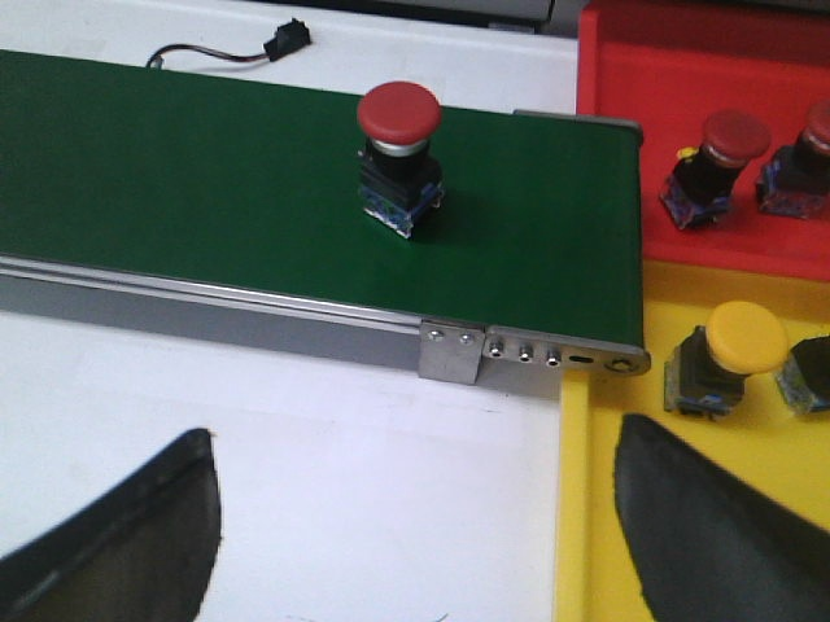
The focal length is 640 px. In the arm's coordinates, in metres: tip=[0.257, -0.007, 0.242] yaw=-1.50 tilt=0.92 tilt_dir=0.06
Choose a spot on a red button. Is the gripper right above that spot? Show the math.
Red button: at (398, 113)
Spot straight below the gripper: (419, 614)
Error right in the image ≈ -0.007 m
Error up in the image ≈ 0.192 m
Image right, in the arm's axes = (cos(yaw), sin(yaw)) = (cos(-1.50), sin(-1.50)) = (0.071, -0.997)
Image up, in the arm's axes = (-sin(yaw), cos(yaw)) = (0.997, 0.071)
Move = error right * image right + error up * image up = -0.007 * (0.071, -0.997) + 0.192 * (0.997, 0.071) = (0.191, 0.021) m
Target = tip + move = (0.257, -0.007) + (0.191, 0.021) = (0.448, 0.014) m
Length of the move = sqrt(0.191^2 + 0.021^2) = 0.192 m
Lined up (within 0.02 m)? 0.192 >= 0.02, so no
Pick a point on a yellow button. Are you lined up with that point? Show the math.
Yellow button: at (747, 340)
Spot straight below the gripper: (419, 614)
Error right in the image ≈ 0.155 m
Error up in the image ≈ 0.106 m
Image right, in the arm's axes = (cos(yaw), sin(yaw)) = (cos(-1.50), sin(-1.50)) = (0.071, -0.997)
Image up, in the arm's axes = (-sin(yaw), cos(yaw)) = (0.997, 0.071)
Move = error right * image right + error up * image up = 0.155 * (0.071, -0.997) + 0.106 * (0.997, 0.071) = (0.117, -0.147) m
Target = tip + move = (0.257, -0.007) + (0.117, -0.147) = (0.374, -0.154) m
Length of the move = sqrt(0.117^2 + (-0.147)^2) = 0.188 m
Lined up (within 0.02 m)? 0.188 >= 0.02, so no
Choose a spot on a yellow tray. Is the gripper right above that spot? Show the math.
Yellow tray: at (776, 450)
Spot straight below the gripper: (419, 614)
Error right in the image ≈ 0.196 m
Error up in the image ≈ 0.078 m
Image right, in the arm's axes = (cos(yaw), sin(yaw)) = (cos(-1.50), sin(-1.50)) = (0.071, -0.997)
Image up, in the arm's axes = (-sin(yaw), cos(yaw)) = (0.997, 0.071)
Move = error right * image right + error up * image up = 0.196 * (0.071, -0.997) + 0.078 * (0.997, 0.071) = (0.092, -0.190) m
Target = tip + move = (0.257, -0.007) + (0.092, -0.190) = (0.349, -0.197) m
Length of the move = sqrt(0.092^2 + (-0.190)^2) = 0.211 m
Lined up (within 0.02 m)? 0.211 >= 0.02, so no
